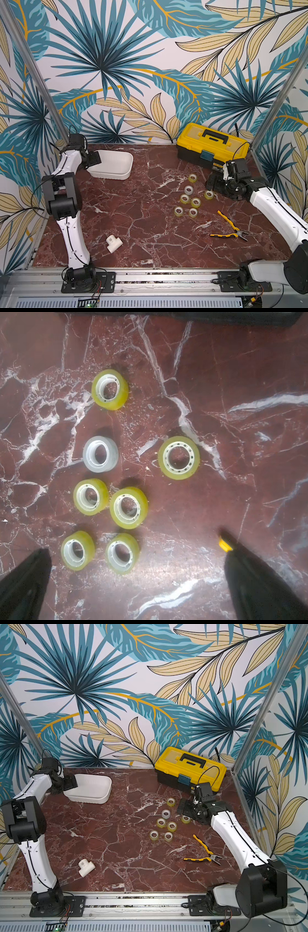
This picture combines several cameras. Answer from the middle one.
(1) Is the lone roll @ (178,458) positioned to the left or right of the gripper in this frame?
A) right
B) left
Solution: A)
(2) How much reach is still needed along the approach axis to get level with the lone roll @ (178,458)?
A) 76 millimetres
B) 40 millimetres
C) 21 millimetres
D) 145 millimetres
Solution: D)
